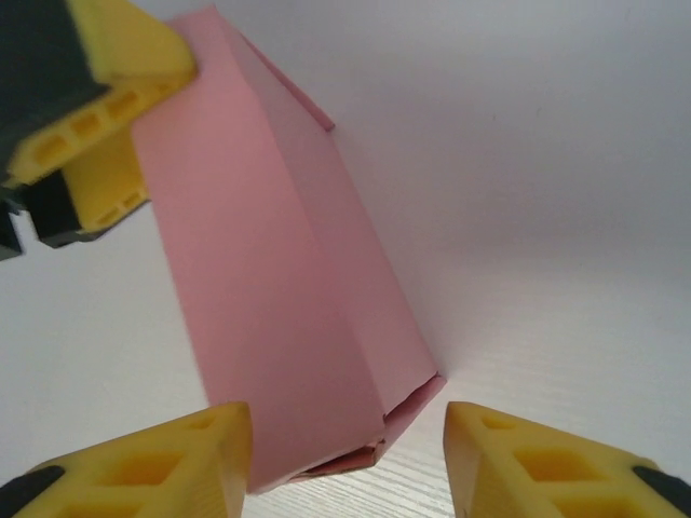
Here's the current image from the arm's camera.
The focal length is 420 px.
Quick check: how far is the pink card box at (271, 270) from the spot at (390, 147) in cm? 12.0
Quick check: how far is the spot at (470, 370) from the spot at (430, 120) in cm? 12.4
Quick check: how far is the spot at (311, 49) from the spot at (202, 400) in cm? 22.0
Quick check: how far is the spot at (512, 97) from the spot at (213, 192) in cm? 14.6
